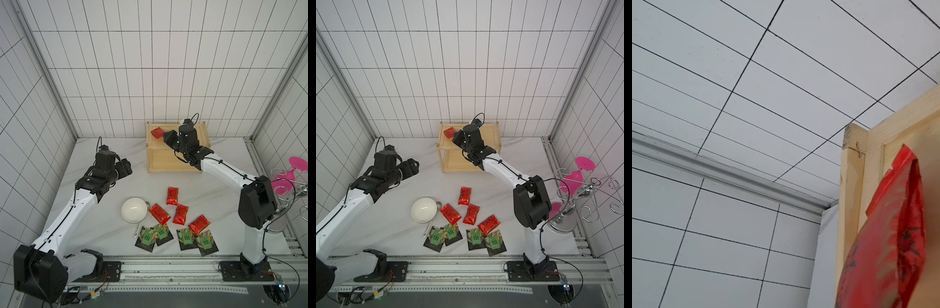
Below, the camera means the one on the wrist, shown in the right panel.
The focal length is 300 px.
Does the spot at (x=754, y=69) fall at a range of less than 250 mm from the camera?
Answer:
No
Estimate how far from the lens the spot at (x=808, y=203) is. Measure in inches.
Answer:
29.6 in, roughly.
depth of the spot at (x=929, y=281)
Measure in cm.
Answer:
Somewhere near 12.8 cm.
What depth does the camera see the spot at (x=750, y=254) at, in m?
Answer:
The spot at (x=750, y=254) sits about 0.688 m away.
